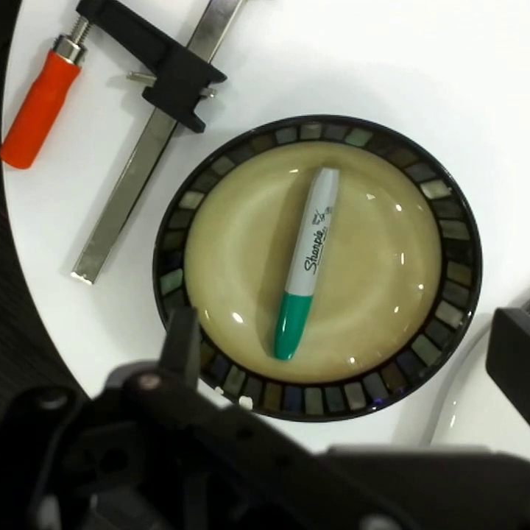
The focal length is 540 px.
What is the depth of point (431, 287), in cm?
36.4
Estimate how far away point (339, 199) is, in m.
0.36
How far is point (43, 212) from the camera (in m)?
0.38
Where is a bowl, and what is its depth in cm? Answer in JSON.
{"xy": [464, 272], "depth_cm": 34.3}
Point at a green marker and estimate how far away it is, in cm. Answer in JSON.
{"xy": [308, 258], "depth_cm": 33.9}
